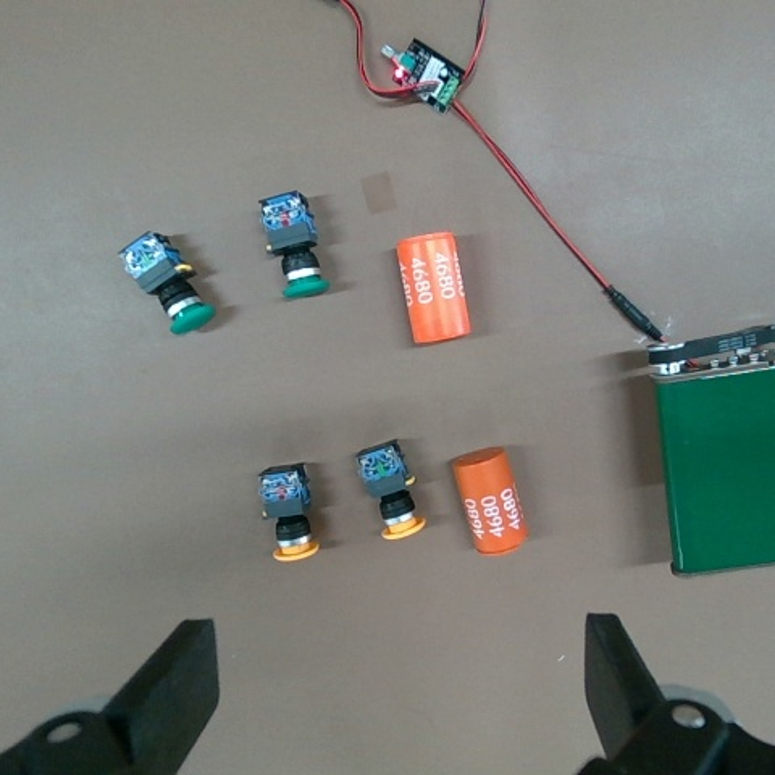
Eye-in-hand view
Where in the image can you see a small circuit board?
(425, 73)

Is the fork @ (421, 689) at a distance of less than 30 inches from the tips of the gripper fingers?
There isn't a fork in this view.

